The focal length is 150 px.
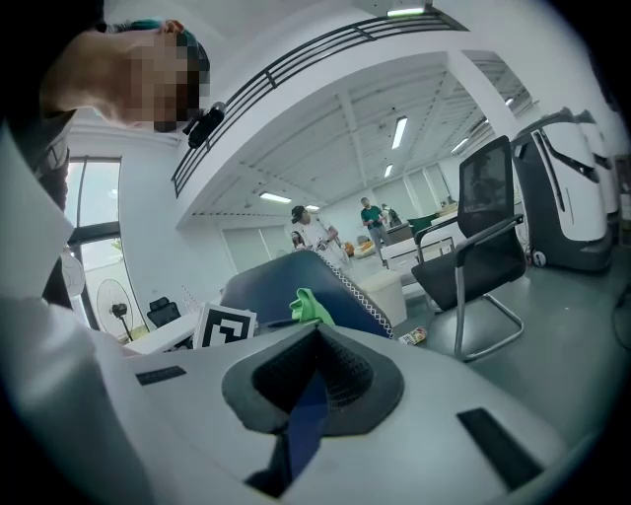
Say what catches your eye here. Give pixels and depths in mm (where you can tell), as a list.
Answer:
- cloth (311,309): 260 mm
- black cantilever chair (488,228)

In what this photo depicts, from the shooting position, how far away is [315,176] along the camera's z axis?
387.9cm

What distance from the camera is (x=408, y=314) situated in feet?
3.65

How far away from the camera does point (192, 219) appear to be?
3.04 m

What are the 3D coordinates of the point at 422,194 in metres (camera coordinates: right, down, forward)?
(4.233, -2.289, 5.041)

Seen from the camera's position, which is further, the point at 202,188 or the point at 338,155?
the point at 338,155

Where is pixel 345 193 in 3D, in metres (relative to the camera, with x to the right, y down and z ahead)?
(1.174, -2.355, 5.764)

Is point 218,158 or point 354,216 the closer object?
point 218,158

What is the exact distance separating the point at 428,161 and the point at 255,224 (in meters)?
7.14

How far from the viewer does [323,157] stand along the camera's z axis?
3.08 meters

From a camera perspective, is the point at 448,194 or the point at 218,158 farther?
the point at 448,194

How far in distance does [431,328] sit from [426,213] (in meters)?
6.00

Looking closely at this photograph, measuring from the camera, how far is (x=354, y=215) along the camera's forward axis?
5888mm

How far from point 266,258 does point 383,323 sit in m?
5.22

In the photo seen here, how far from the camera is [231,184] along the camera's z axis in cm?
268.8

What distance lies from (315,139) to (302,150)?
32.9 cm

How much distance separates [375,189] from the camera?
5631mm

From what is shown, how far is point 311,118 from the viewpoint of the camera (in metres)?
1.83
